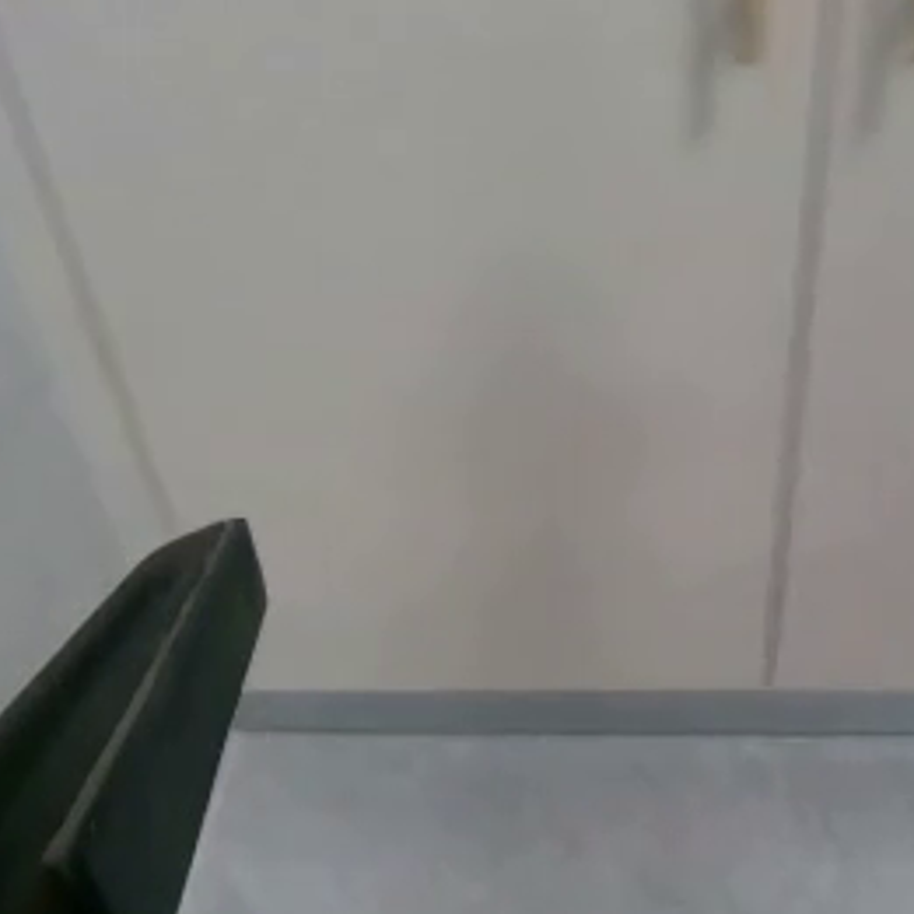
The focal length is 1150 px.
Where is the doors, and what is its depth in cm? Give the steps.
Location: (530, 274)
Edges: (110, 322), (789, 322)
Apparent size = 789 − 110 = 679 px
Real size ≈ 39.7 cm
Depth = focal length × real size / apparent size = 1150 × 39.7 / 679 = 67.2 cm
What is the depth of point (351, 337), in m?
0.671
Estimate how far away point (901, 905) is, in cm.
86.1
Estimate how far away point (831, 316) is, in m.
0.652
